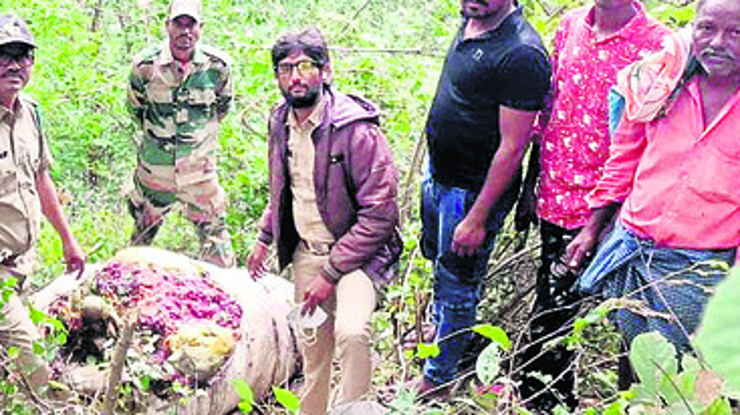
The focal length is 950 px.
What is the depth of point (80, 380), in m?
4.098
